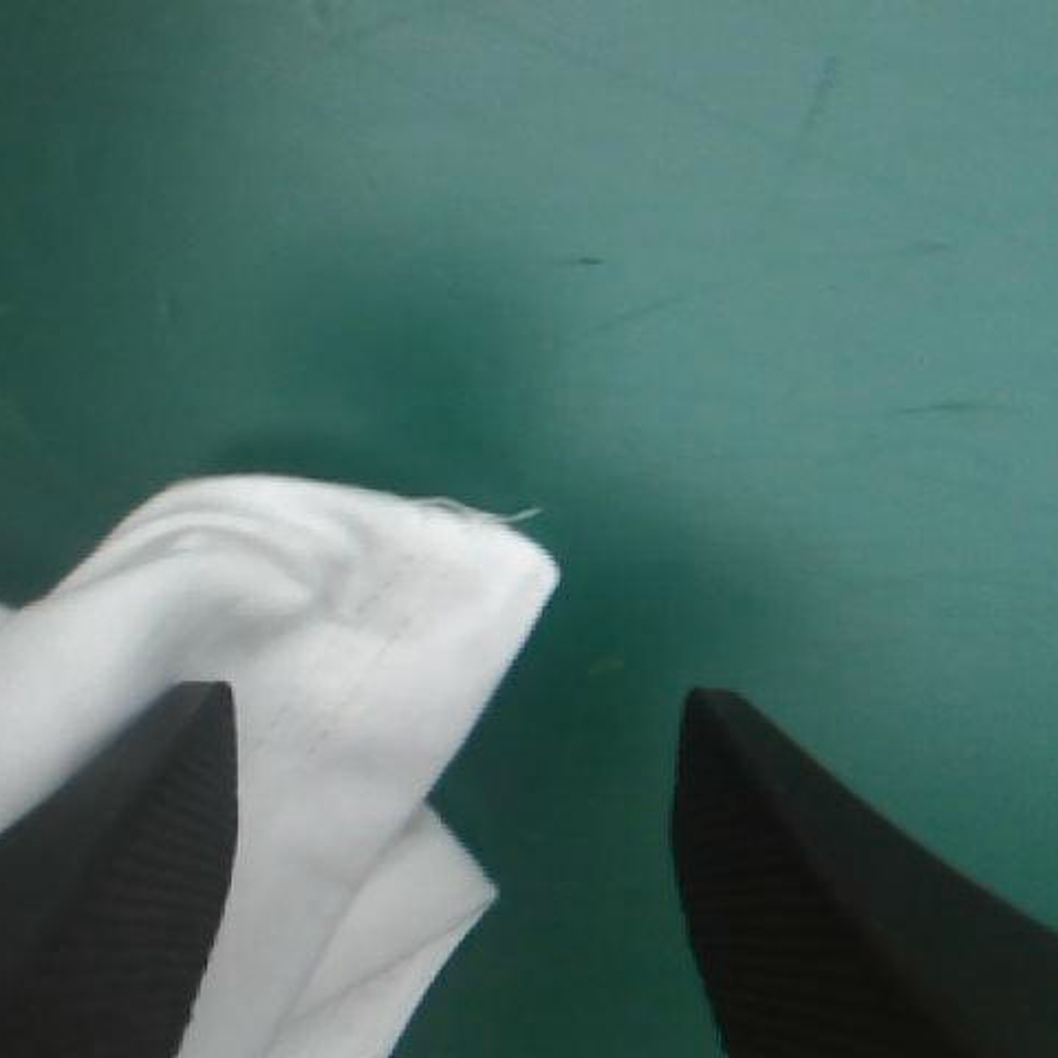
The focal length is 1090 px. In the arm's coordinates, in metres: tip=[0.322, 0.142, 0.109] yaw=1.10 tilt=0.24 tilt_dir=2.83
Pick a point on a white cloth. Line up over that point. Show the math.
White cloth: at (338, 902)
Going straight down, the gripper lands at: (459, 721)
Offset right in the picture ≈ -0.014 m
Offset up in the picture ≈ -0.023 m
Picture right, in the arm's axes = (cos(yaw), sin(yaw)) = (cos(1.10), sin(1.10)) = (0.454, 0.891)
Picture up, in the arm's axes = (-sin(yaw), cos(yaw)) = (-0.891, 0.454)
Move = offset right · picture right + offset up · picture up = -0.014 · (0.454, 0.891) + (-0.023) · (-0.891, 0.454) = (0.014, -0.023) m
New position = tip + move = (0.322, 0.142) + (0.014, -0.023) = (0.336, 0.119) m
Distance to move = √(0.014² + (-0.023)²) = 0.027 m
Lined up to begin with (within 0.02 m)? 0.027 ≥ 0.02, so no
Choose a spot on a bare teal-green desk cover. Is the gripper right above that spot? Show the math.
Bare teal-green desk cover: at (759, 287)
Going straight down, the gripper lands at: (459, 721)
Offset right in the picture ≈ 0.037 m
Offset up in the picture ≈ 0.055 m
Picture right, in the arm's axes = (cos(yaw), sin(yaw)) = (cos(1.10), sin(1.10)) = (0.454, 0.891)
Picture up, in the arm's axes = (-sin(yaw), cos(yaw)) = (-0.891, 0.454)
Move = offset right · picture right + offset up · picture up = 0.037 · (0.454, 0.891) + 0.055 · (-0.891, 0.454) = (-0.032, 0.058) m
New position = tip + move = (0.322, 0.142) + (-0.032, 0.058) = (0.290, 0.200) m
Distance to move = √((-0.032)² + 0.058²) = 0.066 m
Lined up (within 0.02 m)? 0.066 ≥ 0.02, so no
